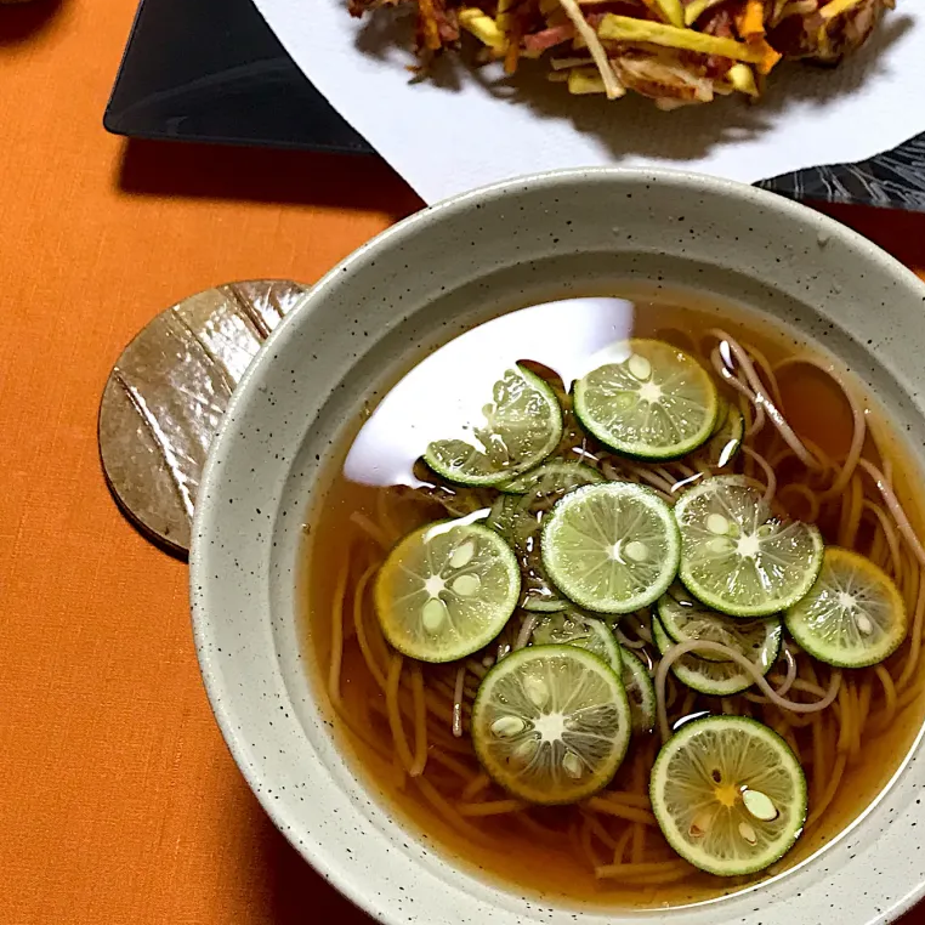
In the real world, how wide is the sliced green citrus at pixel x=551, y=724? about 4.0 centimeters
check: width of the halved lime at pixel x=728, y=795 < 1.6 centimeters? no
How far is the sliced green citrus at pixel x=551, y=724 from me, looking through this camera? about 43.9 centimeters
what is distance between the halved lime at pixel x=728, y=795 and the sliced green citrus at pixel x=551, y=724 about 4.8 centimeters
